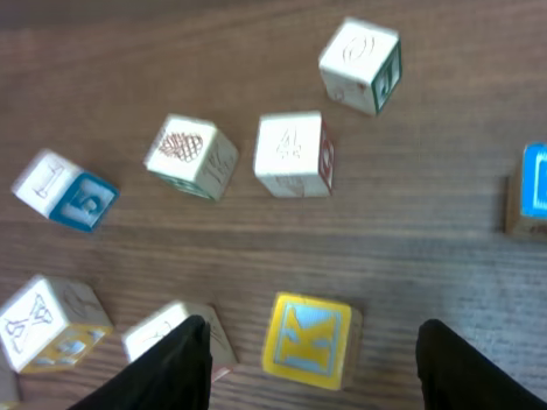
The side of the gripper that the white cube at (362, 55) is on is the right.
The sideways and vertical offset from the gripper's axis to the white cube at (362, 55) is 1.8 cm right and 5.8 cm up.
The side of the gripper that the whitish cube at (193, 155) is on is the left.
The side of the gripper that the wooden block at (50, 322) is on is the left.
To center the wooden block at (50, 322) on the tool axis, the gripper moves 12.3 cm left and 5.0 cm down.
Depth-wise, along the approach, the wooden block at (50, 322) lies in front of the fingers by 5.8 cm.
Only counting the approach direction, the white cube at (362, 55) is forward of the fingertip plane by 12.4 cm.
